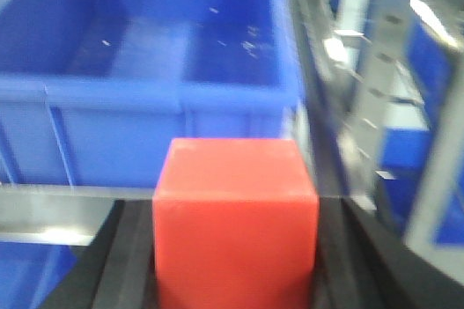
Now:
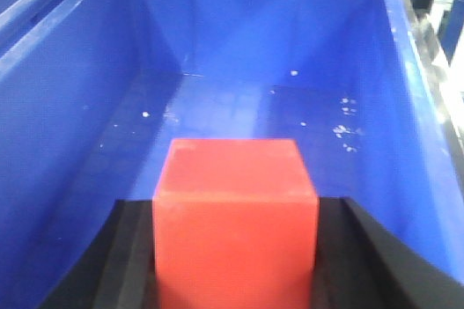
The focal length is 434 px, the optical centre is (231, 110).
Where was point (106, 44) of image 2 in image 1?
out of view
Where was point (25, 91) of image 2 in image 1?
[28, 8]
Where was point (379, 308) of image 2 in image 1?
on the gripper
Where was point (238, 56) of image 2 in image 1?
[171, 0]
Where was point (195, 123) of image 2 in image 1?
[143, 47]
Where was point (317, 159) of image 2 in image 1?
[230, 63]
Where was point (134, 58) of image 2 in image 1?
[91, 5]
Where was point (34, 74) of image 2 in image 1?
out of view
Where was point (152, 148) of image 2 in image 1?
[113, 62]
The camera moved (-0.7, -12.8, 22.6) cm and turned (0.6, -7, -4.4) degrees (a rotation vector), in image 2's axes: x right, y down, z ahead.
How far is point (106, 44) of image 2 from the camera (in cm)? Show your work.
In image 1: out of view, so can't triangulate
Estimated depth: about 52.2 cm
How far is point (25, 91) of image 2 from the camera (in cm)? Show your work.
In image 1: (28, 8)
Lens distortion: small
Without the rotation = (28, 8) rotated by (-0.6, 7, 4.4) degrees = (97, 5)
Shift in y = 5 - 91 = -86 px
Pixels from centre = 5 - 110 = -105 px
Depth = (focal length * move down - pixels from centre * move ahead) / shift = (434 * (-12.8) - (-105) * 22.6) / (-86) = (-5555.2 - (-2373)) / (-86) = -3182.2 / (-86) = 37.0 cm
